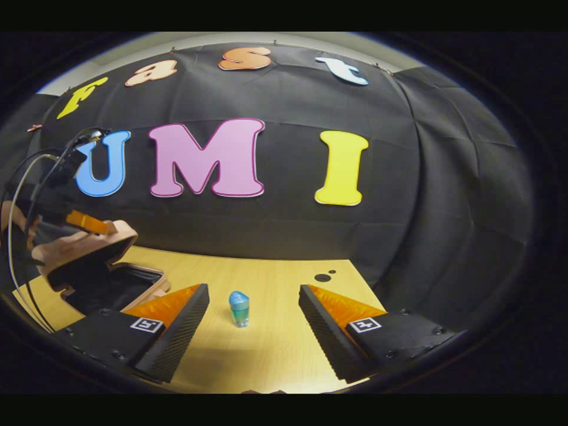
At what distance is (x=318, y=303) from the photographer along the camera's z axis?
10.6 centimetres

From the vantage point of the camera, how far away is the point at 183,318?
0.070m

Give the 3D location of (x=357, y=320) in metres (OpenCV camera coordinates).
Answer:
(0.048, 0.067, 0.077)

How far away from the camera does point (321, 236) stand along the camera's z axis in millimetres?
617

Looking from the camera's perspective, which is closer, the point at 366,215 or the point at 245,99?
the point at 245,99

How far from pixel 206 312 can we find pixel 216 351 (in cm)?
13.8

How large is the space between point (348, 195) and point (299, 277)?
13.49 inches

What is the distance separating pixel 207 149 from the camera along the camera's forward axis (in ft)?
1.507

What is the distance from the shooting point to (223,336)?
0.266 meters

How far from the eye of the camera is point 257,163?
495mm

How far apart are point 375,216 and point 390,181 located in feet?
0.542

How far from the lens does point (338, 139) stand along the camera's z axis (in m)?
0.491

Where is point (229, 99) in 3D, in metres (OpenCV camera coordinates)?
(-0.136, -0.401, 0.410)

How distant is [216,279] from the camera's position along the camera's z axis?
1.607 ft

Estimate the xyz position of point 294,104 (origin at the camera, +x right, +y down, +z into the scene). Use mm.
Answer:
(53, -376, 441)

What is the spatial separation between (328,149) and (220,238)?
1.599ft

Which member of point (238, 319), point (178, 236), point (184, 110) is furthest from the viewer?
point (178, 236)

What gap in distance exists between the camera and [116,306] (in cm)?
23.2

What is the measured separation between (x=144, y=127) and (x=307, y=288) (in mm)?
689

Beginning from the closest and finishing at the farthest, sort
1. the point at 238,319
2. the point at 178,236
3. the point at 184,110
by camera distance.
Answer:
the point at 238,319
the point at 184,110
the point at 178,236

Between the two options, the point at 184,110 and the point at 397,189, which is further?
the point at 397,189

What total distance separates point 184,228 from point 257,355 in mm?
517
